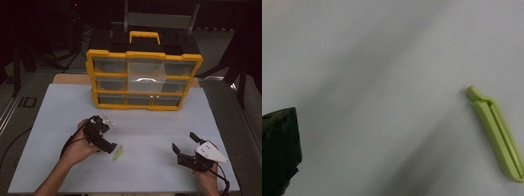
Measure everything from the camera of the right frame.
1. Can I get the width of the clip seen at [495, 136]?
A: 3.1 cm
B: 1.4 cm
B: 1.4 cm
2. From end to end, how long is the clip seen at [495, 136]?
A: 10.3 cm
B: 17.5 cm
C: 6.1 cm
C: 6.1 cm
